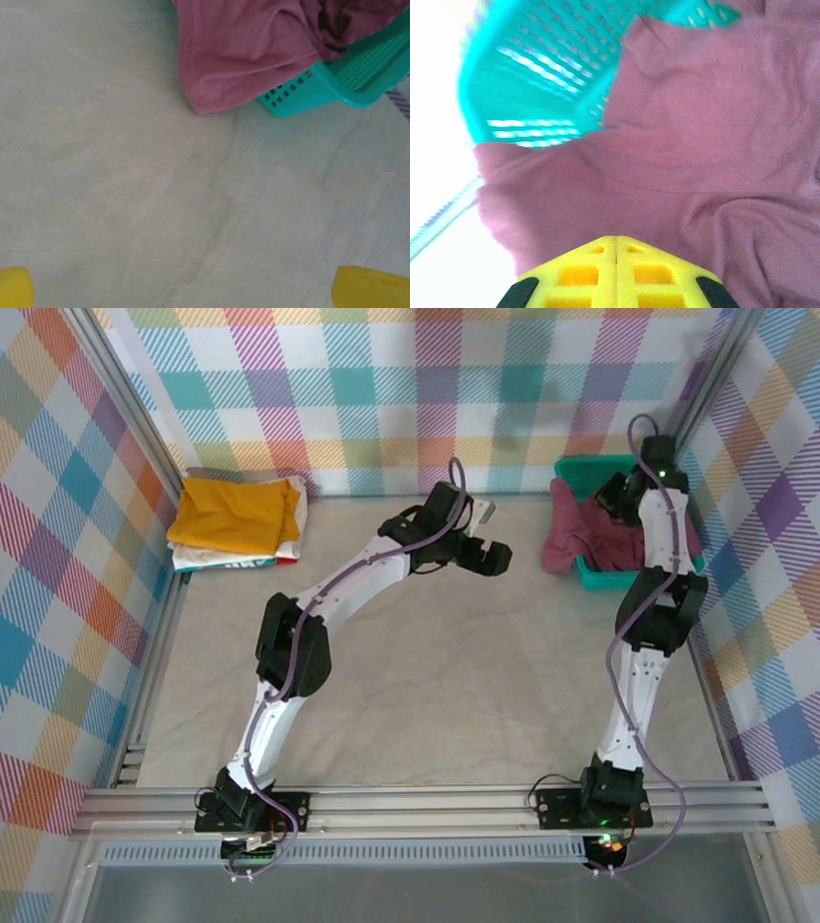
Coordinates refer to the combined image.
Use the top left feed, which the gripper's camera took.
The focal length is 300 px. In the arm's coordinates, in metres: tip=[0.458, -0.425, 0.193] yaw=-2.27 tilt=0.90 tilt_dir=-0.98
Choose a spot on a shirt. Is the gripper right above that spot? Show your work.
Shirt: pixel (245, 46)
Spot straight below the gripper: (114, 290)
Error right in the picture ≈ 0.080 m
Error up in the picture ≈ 0.182 m
Picture right, in the arm's axes = (cos(yaw), sin(yaw)) = (cos(-2.27), sin(-2.27)) = (-0.644, -0.765)
Picture up, in the arm's axes = (-sin(yaw), cos(yaw)) = (0.765, -0.644)
Move = error right · picture right + error up · picture up = 0.080 · (-0.644, -0.765) + 0.182 · (0.765, -0.644) = (0.088, -0.178) m
Target = tip + move = (0.458, -0.425) + (0.088, -0.178) = (0.546, -0.603) m
Length of the move = √(0.088² + (-0.178)²) = 0.199 m
Lined up (within 0.02 m)? 0.199 ≥ 0.02, so no
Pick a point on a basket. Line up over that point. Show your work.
Basket: pixel (351, 80)
Spot straight below the gripper: (114, 290)
Error right in the picture ≈ 0.218 m
Error up in the picture ≈ 0.198 m
Picture right, in the arm's axes = (cos(yaw), sin(yaw)) = (cos(-2.27), sin(-2.27)) = (-0.644, -0.765)
Picture up, in the arm's axes = (-sin(yaw), cos(yaw)) = (0.765, -0.644)
Move = error right · picture right + error up · picture up = 0.218 · (-0.644, -0.765) + 0.198 · (0.765, -0.644) = (0.011, -0.294) m
Target = tip + move = (0.458, -0.425) + (0.011, -0.294) = (0.469, -0.719) m
Length of the move = √(0.011² + (-0.294)²) = 0.294 m
Lined up before the move (within 0.02 m)? 0.294 ≥ 0.02, so no
